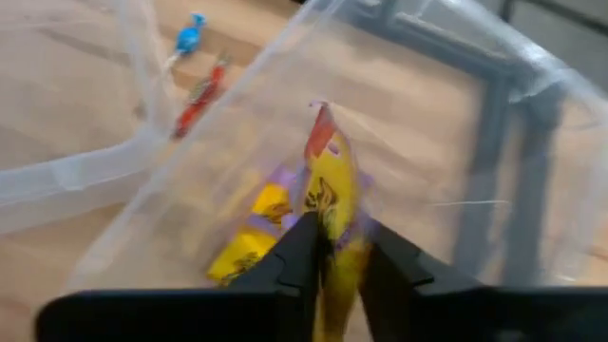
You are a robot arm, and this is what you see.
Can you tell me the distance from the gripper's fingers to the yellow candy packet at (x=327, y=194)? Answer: 1.4 cm
